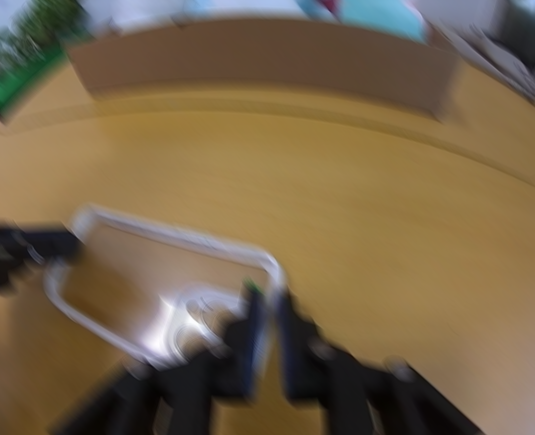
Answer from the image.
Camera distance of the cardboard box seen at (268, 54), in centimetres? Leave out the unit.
20.7
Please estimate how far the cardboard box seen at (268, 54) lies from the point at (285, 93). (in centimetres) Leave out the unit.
4.3
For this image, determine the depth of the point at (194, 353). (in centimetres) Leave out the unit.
7.3
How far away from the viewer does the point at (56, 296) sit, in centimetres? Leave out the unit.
13.1
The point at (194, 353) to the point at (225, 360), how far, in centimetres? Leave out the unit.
1.0
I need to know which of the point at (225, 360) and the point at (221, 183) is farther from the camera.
point at (221, 183)
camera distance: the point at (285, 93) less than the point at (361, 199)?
No
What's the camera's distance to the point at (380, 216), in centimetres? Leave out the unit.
15.9
